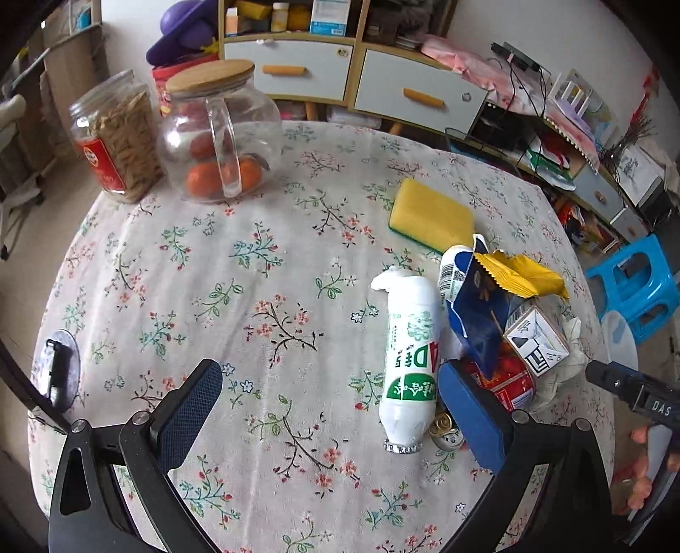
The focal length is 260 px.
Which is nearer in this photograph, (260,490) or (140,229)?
(260,490)

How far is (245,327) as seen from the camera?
19.1 centimetres

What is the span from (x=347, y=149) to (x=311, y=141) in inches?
1.96

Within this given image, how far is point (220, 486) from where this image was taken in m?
0.131

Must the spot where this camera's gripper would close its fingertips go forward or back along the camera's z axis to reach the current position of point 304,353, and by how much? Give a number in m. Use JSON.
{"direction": "forward", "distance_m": 0.058}

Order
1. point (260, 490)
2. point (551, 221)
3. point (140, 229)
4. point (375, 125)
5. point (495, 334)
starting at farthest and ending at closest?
1. point (375, 125)
2. point (551, 221)
3. point (140, 229)
4. point (495, 334)
5. point (260, 490)

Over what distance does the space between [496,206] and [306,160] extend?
0.280 meters

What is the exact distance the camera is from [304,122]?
338 millimetres

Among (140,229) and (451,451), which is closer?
(451,451)

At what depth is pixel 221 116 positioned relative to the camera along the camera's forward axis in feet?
0.501

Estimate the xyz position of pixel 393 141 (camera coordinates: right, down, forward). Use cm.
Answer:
(9.2, -21.7, 34.0)

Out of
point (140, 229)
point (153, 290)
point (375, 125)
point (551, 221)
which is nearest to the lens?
point (153, 290)

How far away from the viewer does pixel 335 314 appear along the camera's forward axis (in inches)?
8.14

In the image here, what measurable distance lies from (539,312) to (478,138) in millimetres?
816

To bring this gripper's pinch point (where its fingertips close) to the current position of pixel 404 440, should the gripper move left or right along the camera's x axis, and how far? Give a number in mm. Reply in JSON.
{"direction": "right", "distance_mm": 42}

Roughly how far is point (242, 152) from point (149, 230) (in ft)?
0.414

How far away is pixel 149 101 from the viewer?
185 millimetres

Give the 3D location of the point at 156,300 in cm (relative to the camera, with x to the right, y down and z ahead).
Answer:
(-15.2, 1.2, 18.8)

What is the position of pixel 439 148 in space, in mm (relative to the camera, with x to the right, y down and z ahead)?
(386, -499, 787)

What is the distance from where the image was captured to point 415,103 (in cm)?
60.9

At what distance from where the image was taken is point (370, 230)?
25.3 cm

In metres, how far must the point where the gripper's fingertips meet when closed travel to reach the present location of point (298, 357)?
0.064

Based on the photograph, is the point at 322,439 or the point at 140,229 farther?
the point at 140,229

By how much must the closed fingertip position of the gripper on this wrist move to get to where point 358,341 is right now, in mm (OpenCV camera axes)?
(21, 7, 69)

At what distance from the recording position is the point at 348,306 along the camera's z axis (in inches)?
8.33

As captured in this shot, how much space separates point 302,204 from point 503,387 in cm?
24.9

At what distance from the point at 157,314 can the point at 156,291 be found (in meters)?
0.023
